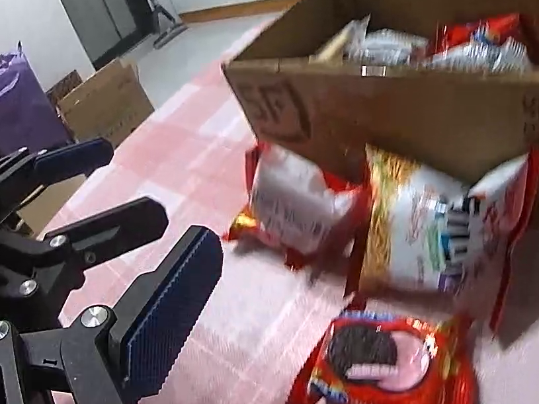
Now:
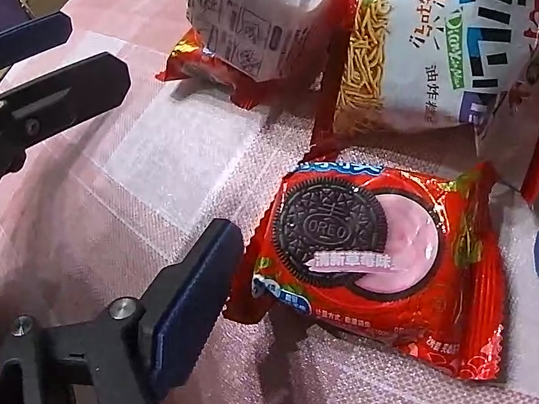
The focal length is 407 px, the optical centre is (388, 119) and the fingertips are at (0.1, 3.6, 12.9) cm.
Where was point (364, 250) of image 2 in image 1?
[383, 364]
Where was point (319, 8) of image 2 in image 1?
[347, 214]
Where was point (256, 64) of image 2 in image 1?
[302, 243]
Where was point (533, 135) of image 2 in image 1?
[494, 290]
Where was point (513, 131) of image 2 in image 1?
[479, 289]
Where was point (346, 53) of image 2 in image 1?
[366, 243]
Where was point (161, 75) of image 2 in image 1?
[224, 237]
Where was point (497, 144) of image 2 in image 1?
[468, 299]
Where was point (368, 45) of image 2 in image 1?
[379, 240]
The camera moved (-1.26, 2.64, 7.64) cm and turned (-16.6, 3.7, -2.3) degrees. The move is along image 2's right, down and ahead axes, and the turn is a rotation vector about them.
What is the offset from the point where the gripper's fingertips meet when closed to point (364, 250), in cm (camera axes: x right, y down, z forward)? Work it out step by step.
Same point in image 1: (383, 364)
Lens distortion: too large to triangulate
Estimated depth ≈ 11.4 cm
Right of the camera = (x − centre x) × depth ÷ focal length = (364 − 388) × 11.4 ÷ 407 = -0.7 cm
Down from the camera = (y − centre y) × depth ÷ focal length = (250 − 119) × 11.4 ÷ 407 = 3.7 cm
Offset = (right, down, depth) − fingertips = (-0.7, 3.7, 11.4) − (0.1, 3.6, 12.9) = (-0.8, 0.1, -1.5) cm
Between the fingers? yes
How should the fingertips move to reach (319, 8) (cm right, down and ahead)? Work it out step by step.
Same point in image 1: (347, 214)
Lens distortion: small
With the camera's turn undone = (347, 214) rotated by (16.6, -3.7, 2.3) degrees = (320, 92)
Disparity in y = 92 − 8 = 84 px
Pixels from centre = 92 − 119 = -27 px
Depth = (focal length × move down − pixels from centre × move ahead) ÷ disparity = (407 × 2.64 − (-27) × 7.64) ÷ 84 = (1074.48 − (-206.28)) ÷ 84 = 1280.76 ÷ 84 = 15.2 cm
Right of the camera ≈ -2.6 cm
Down from the camera ≈ -4.3 cm
Offset = (right, down, depth) − fingertips = (-2.6, -4.3, 15.2) − (0.1, 3.6, 12.9) = (-2.7, -7.9, 2.3) cm
Between the fingers? no
